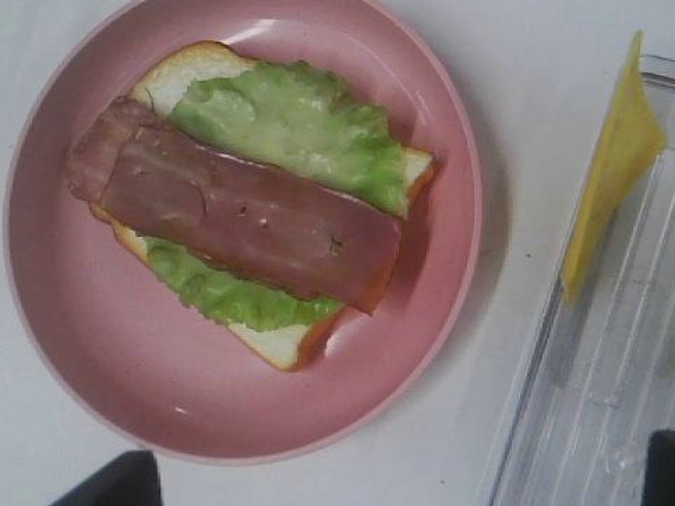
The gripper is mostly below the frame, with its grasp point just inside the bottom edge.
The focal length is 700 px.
Question: Given the wrist camera frame, should the end effector be moved up or down to point directly at the yellow cheese slice seen at column 632, row 138?
Answer: up

Question: Which way is the sandwich seen at column 260, row 187 from the hand, and how far along each of the hand's axes? Use millimetres. Leave out the unit. Positive means left and down and forward.
Answer: (50, -18, 184)

Question: Give the distance from the end effector fingertips to the plate seen at column 158, row 372. Use millimetres. Leave out the unit.
Answer: 217

Question: Along the gripper's pointing direction, how far is the fingertip plane from the yellow cheese slice seen at column 632, row 138? Use millimetres. Leave out the unit.
Answer: 166

Question: Side offset from my fingertips to the yellow cheese slice seen at column 632, row 138? Use millimetres. Leave out the unit. Use signs: + is left.
Answer: -94

